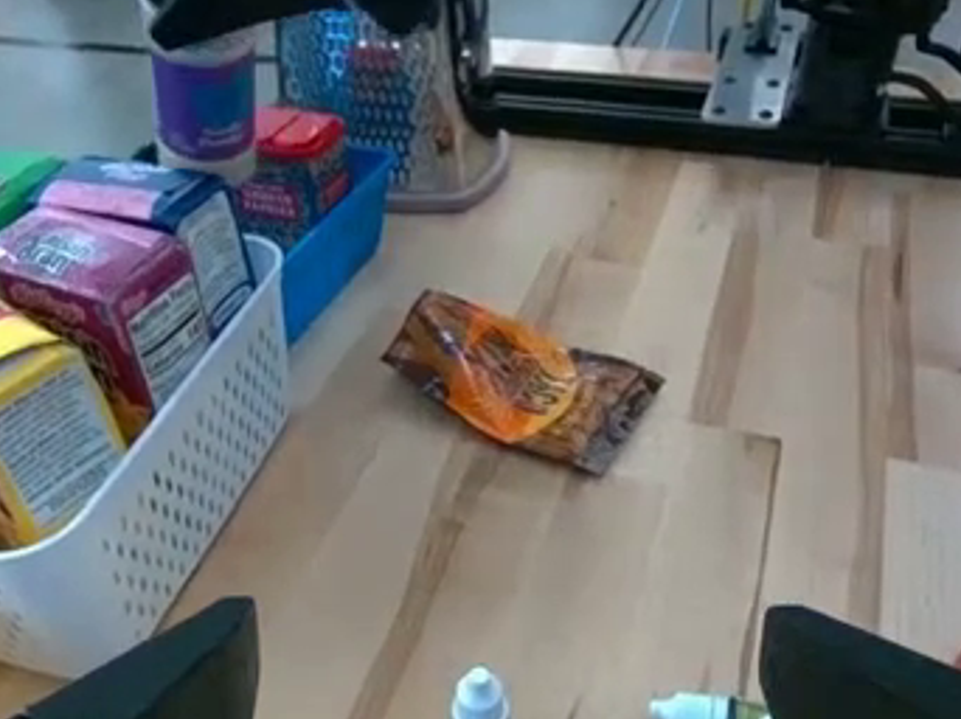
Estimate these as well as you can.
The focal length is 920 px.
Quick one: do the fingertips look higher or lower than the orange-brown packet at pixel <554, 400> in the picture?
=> lower
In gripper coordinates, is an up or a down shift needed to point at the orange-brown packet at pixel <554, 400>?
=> down
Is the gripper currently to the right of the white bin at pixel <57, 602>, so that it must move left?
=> yep
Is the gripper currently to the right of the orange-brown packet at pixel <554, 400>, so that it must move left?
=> nope
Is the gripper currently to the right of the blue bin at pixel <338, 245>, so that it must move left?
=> yep
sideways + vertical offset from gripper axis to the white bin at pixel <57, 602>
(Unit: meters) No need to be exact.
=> left by 0.13 meters, down by 0.08 meters
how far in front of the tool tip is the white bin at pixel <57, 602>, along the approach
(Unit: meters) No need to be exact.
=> about 0.17 meters
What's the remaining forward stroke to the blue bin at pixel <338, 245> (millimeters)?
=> about 415 millimeters
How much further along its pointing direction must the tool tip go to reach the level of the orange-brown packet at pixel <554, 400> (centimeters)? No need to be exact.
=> about 32 centimeters
